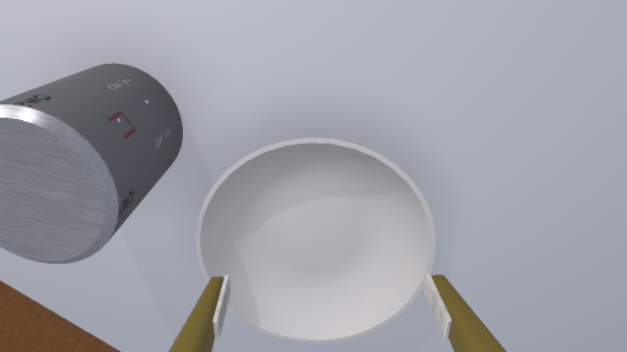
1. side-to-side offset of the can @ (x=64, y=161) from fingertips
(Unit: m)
Approximately 0.106 metres to the left.
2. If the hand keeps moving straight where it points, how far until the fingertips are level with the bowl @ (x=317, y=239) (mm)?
Estimated 116 millimetres.
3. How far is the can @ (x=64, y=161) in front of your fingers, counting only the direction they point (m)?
0.012 metres in the pointing direction.
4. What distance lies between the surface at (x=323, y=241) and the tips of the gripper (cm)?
roughly 12.4 centimetres
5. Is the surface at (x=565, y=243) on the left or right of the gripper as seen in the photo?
Going by the photo, right.
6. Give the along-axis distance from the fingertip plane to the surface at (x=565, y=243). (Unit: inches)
The surface at (x=565, y=243) is 4.4 inches ahead.
